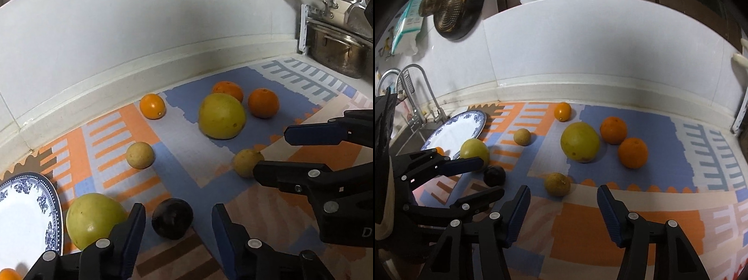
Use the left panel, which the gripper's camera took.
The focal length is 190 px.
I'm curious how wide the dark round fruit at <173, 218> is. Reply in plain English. The estimated width of the dark round fruit at <173, 218> is 2.7 centimetres.
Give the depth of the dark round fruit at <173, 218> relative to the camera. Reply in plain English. In camera coordinates, the dark round fruit at <173, 218> has a depth of 12.1 centimetres.
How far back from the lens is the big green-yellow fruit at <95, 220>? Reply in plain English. The range from the camera to the big green-yellow fruit at <95, 220> is 11.0 centimetres.
